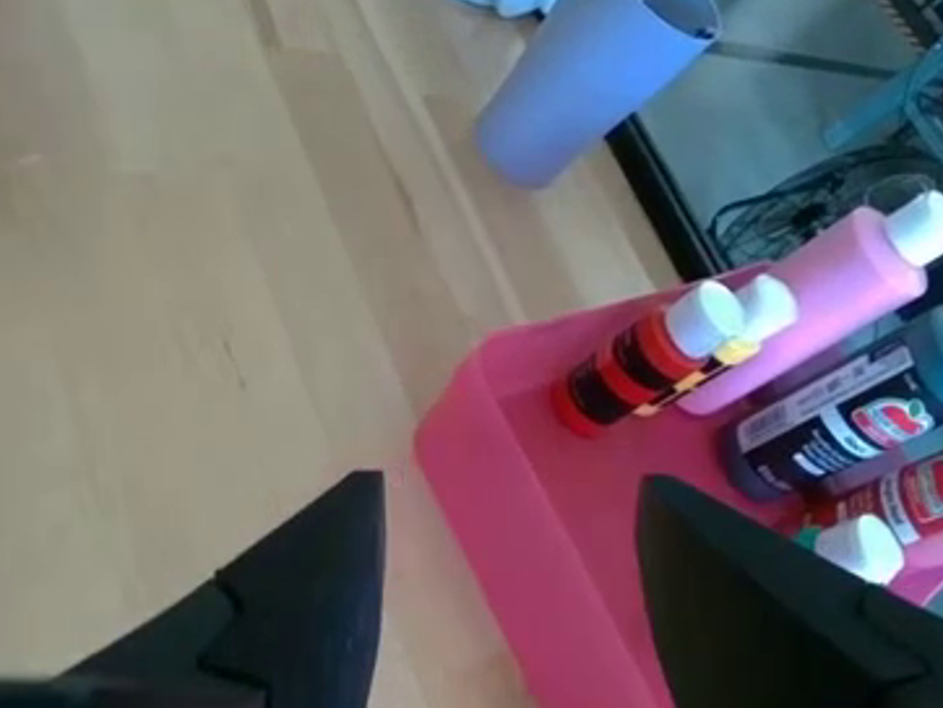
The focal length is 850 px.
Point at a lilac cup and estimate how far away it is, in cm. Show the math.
Pixel: (590, 55)
Endpoints: (545, 21), (633, 110)
Apparent size = √((633 - 545)² + (110 - 21)²) = 125 px
True size ≈ 6.5 cm
Distance from the camera = focal length × true size / apparent size = 850 × 6.5 / 125 = 44.2 cm
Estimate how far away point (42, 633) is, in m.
0.259
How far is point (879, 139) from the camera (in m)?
2.971
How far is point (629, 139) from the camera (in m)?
0.565
